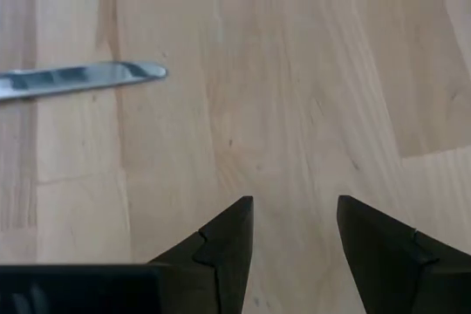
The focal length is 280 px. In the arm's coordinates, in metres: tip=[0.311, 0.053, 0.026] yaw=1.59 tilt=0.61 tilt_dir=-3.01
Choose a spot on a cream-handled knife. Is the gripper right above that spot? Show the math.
Cream-handled knife: pixel (30, 83)
Where the gripper would land: (294, 211)
Error right in the picture ≈ -0.143 m
Error up in the picture ≈ 0.068 m
Picture right, in the arm's axes = (cos(yaw), sin(yaw)) = (cos(1.59), sin(1.59)) = (-0.019, 1.000)
Picture up, in the arm's axes = (-sin(yaw), cos(yaw)) = (-1.000, -0.019)
Move = error right × picture right + error up × picture up = -0.143 × (-0.019, 1.000) + 0.068 × (-1.000, -0.019) = (-0.065, -0.144) m
New position = tip + move = (0.311, 0.053) + (-0.065, -0.144) = (0.246, -0.091) m
Distance to move = √((-0.065)² + (-0.144)²) = 0.158 m
Lined up (within 0.02 m)? 0.158 ≥ 0.02, so no
